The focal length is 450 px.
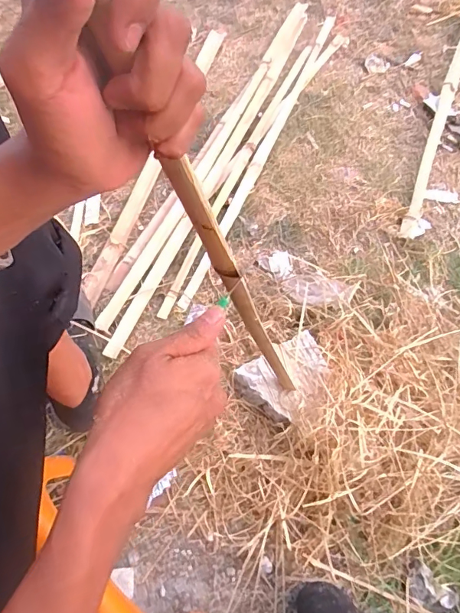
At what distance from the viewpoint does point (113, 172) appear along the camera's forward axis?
0.730 feet

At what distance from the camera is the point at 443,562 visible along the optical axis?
587 millimetres

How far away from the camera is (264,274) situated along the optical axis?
791 mm

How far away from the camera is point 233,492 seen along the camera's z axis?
61.8cm

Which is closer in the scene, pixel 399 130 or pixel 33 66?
pixel 33 66

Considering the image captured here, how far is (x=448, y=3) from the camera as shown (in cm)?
112.6

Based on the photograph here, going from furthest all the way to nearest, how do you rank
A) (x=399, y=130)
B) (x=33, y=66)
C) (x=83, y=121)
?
(x=399, y=130), (x=83, y=121), (x=33, y=66)

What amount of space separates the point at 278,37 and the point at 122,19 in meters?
1.039

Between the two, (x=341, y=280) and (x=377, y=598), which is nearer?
(x=377, y=598)

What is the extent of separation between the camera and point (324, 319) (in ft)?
2.306

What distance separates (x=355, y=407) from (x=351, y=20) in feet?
3.245

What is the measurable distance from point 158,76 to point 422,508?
0.624 m

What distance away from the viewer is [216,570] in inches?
23.04

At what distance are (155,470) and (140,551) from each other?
39.9 cm

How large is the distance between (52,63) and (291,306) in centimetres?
59.0

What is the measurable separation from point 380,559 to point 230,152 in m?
0.737

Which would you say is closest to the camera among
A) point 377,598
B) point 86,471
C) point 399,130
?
point 86,471

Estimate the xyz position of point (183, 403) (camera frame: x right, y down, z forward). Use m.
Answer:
(-0.029, 0.060, 0.277)

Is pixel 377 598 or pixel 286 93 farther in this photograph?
pixel 286 93

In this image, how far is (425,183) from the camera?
2.947 feet

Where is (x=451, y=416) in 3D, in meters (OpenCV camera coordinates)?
(0.319, 0.158, 0.634)

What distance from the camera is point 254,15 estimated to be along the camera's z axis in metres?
1.103

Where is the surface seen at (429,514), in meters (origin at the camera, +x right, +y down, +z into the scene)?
(0.270, 0.282, 0.598)
